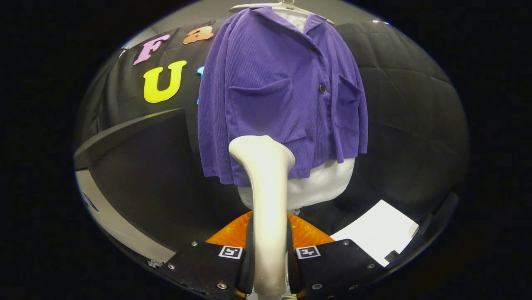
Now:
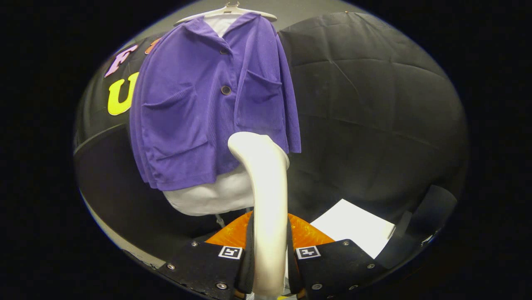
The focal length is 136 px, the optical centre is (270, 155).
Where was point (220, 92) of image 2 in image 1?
[318, 90]
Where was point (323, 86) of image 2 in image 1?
[373, 91]
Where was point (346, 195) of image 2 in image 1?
[385, 196]
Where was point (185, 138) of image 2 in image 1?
[281, 131]
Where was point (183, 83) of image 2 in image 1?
[277, 73]
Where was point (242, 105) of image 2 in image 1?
[335, 105]
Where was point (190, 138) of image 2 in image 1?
[286, 131]
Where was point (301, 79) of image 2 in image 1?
hidden
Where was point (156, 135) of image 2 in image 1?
[246, 124]
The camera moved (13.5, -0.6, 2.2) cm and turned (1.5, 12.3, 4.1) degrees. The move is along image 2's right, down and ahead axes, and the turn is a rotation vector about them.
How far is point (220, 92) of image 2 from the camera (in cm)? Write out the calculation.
Same point in image 1: (318, 90)
Lens distortion: too large to triangulate
Depth ~ 23.3 cm
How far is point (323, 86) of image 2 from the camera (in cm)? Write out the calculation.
Same point in image 1: (373, 91)
Lens distortion: too large to triangulate
Depth ~ 58.1 cm
